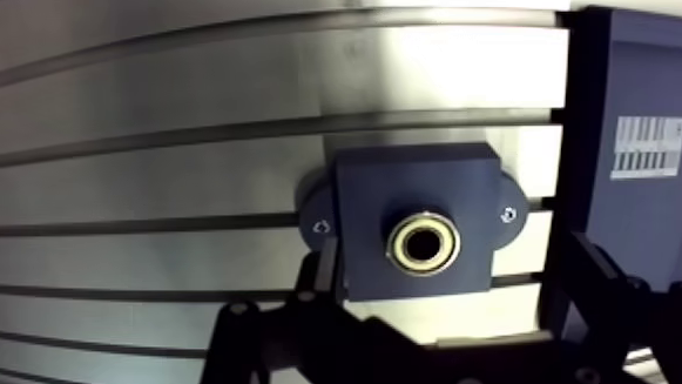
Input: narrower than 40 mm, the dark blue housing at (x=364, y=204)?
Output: no
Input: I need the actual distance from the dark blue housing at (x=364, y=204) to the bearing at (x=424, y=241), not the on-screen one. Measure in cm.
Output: They're about 3.3 cm apart.
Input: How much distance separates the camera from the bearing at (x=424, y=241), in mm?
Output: I'd estimate 211 mm.
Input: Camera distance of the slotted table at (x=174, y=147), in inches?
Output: About 8.5 in.
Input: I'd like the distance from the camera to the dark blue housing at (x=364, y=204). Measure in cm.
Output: Depth: 20.5 cm.
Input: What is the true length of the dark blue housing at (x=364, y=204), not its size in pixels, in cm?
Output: It's 11.8 cm long.
